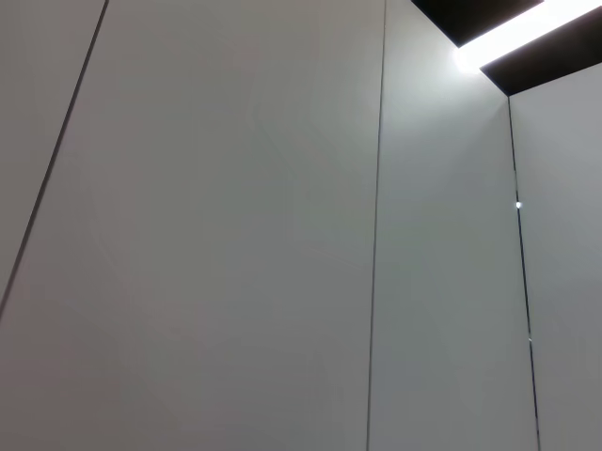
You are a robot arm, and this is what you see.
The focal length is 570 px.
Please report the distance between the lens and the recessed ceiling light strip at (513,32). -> about 94.1 inches
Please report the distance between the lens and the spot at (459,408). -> about 29.3 inches
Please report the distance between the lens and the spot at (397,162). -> about 30.5 inches
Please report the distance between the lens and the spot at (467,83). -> about 39.1 inches
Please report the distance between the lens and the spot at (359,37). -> about 30.7 inches
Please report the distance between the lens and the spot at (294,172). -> about 24.5 inches
